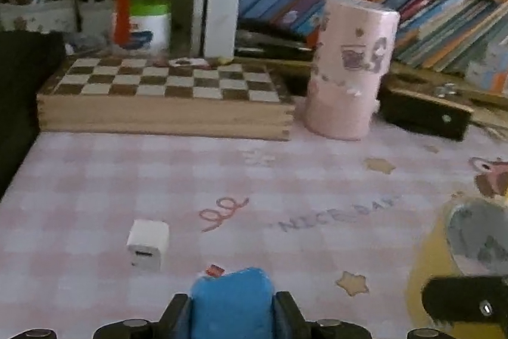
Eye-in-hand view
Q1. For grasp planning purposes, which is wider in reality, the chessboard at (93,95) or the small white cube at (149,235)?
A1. The chessboard

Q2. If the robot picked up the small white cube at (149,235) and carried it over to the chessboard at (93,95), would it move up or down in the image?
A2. Up

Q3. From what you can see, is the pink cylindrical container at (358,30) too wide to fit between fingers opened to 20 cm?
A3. No

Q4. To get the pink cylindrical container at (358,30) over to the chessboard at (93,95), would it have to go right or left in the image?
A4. Left

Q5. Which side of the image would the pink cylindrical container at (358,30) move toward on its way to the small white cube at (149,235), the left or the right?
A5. Left

